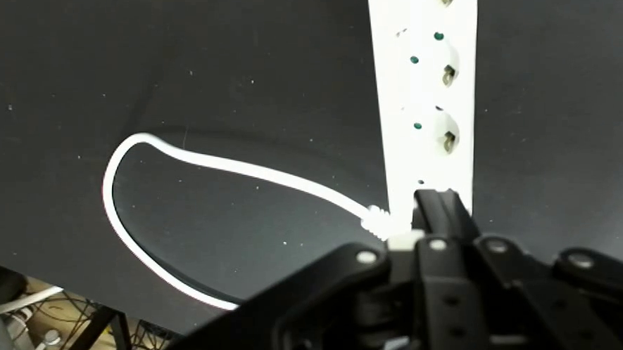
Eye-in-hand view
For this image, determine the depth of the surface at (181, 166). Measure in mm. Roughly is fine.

428 mm

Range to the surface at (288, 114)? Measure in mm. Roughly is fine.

358 mm

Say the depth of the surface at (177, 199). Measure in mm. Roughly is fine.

455 mm

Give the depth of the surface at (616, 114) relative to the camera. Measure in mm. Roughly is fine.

280 mm

